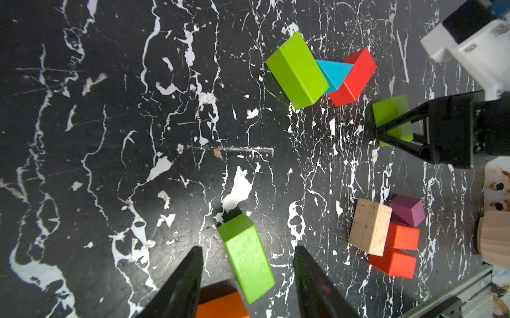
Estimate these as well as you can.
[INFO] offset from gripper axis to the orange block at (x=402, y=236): 20.5 centimeters right / 11.0 centimeters down
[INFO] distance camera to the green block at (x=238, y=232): 14.9 centimeters
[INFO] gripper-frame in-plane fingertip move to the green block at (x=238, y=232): 0.9 centimeters left / 3.2 centimeters down
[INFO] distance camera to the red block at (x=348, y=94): 19.8 centimeters
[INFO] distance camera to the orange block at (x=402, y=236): 23.8 centimeters
